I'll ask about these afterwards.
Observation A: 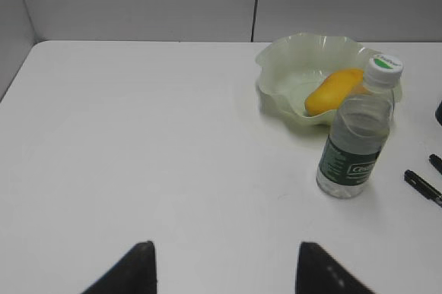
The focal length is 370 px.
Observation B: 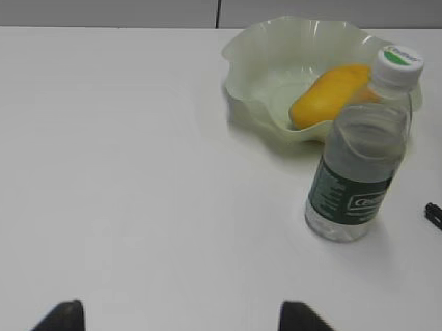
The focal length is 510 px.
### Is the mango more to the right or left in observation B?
right

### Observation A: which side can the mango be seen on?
right

